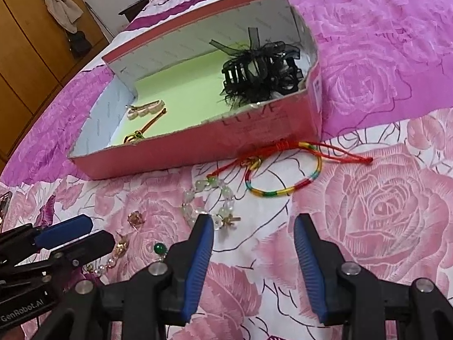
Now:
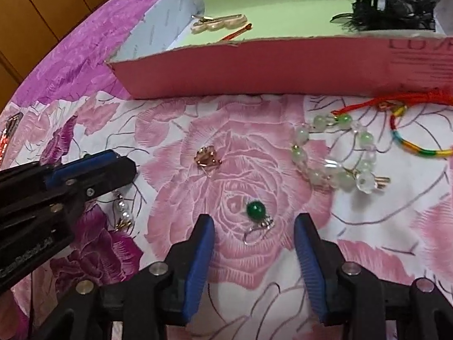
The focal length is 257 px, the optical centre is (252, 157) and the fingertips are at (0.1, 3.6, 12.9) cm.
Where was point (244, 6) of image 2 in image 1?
[164, 88]
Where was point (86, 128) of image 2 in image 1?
[62, 205]
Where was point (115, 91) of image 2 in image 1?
[79, 174]
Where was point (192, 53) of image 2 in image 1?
[120, 149]
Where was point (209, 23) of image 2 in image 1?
[138, 110]
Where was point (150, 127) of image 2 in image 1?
[103, 201]
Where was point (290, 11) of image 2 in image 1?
[195, 88]
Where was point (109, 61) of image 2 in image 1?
[69, 155]
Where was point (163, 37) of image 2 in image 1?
[107, 127]
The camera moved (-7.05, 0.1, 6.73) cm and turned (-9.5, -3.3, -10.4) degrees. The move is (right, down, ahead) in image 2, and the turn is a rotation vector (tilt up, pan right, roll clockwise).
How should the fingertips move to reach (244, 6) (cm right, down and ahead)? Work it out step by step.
Match in image 1: (164, 88)
Lens distortion: too large to triangulate
Estimated depth ≈ 25.2 cm
Right of the camera ≈ -0.8 cm
Down from the camera ≈ -16.9 cm
From the fingertips = (right, down, depth) − fingertips = (-0.8, -16.9, 25.2) − (0.1, 3.6, 12.9) = (-0.9, -20.5, 12.3) cm
Between the fingers? no
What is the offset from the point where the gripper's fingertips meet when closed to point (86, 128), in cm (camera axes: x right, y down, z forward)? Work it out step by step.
Match in image 1: (62, 205)
Lens distortion: too large to triangulate
Estimated depth ≈ 21.0 cm
Right of the camera ≈ -16.1 cm
Down from the camera ≈ -2.8 cm
From the fingertips = (right, down, depth) − fingertips = (-16.1, -2.8, 21.0) − (0.1, 3.6, 12.9) = (-16.2, -6.4, 8.1) cm
Between the fingers? no
